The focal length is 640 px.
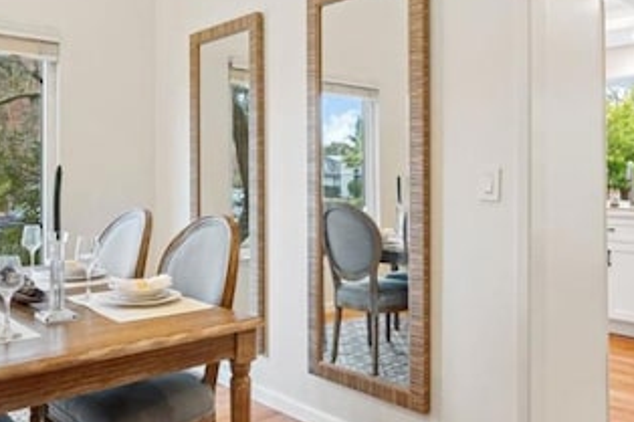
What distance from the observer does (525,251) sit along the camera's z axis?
219 centimetres

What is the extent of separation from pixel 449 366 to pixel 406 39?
125 cm

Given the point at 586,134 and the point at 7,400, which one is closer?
the point at 7,400

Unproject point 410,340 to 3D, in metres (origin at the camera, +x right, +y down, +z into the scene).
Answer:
(0.36, 0.49, 2.53)

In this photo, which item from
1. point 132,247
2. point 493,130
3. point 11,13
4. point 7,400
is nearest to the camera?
point 7,400

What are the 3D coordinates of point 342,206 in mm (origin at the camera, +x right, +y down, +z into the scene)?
(104, -23, 2816)

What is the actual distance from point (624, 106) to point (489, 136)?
3689mm

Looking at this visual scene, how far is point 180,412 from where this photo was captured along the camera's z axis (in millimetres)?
1910

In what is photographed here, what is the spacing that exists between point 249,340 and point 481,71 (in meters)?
1.25

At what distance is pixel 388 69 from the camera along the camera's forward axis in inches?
102

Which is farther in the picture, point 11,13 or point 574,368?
point 11,13

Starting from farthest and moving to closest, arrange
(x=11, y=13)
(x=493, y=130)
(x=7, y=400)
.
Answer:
(x=11, y=13)
(x=493, y=130)
(x=7, y=400)

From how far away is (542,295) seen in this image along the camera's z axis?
227 cm

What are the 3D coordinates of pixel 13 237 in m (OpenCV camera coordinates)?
(-1.71, 0.15, 3.47)

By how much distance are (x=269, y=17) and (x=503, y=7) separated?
4.23 feet

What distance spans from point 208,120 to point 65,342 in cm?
215

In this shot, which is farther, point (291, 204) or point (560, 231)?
point (291, 204)

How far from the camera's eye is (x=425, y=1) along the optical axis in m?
2.39

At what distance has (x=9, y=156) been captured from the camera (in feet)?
11.4

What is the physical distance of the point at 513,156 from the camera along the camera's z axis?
2204 millimetres

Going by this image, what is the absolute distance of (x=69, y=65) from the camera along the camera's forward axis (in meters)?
3.53

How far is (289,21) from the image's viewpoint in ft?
9.83

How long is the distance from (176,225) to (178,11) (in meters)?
1.30
